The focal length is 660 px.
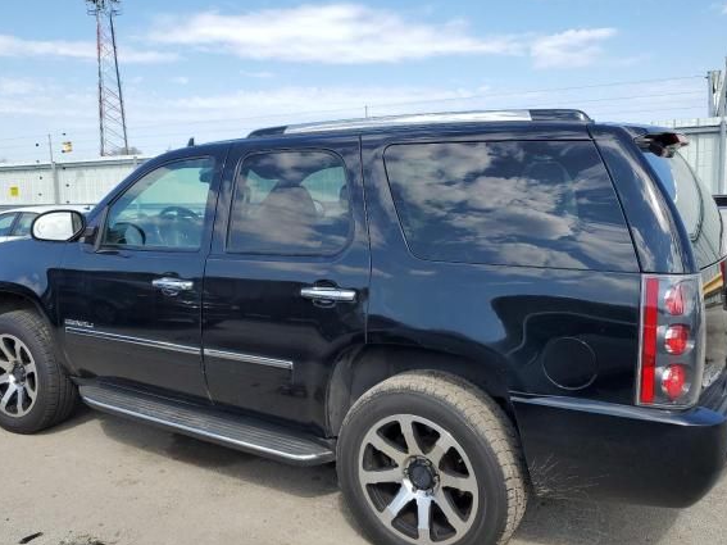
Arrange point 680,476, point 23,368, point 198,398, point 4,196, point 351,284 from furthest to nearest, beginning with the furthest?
1. point 4,196
2. point 23,368
3. point 198,398
4. point 351,284
5. point 680,476

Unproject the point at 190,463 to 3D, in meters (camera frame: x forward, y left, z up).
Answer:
(4.01, 1.04, -1.15)

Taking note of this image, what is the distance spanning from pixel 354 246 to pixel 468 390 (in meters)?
0.81

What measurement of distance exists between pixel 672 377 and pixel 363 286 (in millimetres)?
1268

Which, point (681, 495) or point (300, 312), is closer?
point (681, 495)

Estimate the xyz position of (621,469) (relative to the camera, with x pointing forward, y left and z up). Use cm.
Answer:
(248, -96, -73)

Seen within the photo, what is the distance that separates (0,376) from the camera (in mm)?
4475

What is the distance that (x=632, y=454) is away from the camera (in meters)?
2.44

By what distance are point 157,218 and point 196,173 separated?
1.33ft

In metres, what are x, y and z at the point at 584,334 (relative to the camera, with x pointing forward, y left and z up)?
(2.46, -0.82, -0.23)

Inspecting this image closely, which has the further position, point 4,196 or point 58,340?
point 4,196

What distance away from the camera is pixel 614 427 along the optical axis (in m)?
2.44

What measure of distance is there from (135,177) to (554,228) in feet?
8.23

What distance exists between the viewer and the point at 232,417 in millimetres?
3487

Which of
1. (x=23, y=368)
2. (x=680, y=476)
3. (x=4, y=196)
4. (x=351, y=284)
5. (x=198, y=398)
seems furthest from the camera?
(x=4, y=196)

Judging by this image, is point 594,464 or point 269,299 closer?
point 594,464

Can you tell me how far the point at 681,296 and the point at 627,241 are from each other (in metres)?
0.27

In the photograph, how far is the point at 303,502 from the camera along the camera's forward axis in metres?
3.50

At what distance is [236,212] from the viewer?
346 cm

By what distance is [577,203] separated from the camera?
8.44ft

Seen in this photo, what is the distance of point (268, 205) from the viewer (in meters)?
3.40

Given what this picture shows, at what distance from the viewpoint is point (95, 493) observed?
11.9 ft

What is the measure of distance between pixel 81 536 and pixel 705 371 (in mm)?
2872
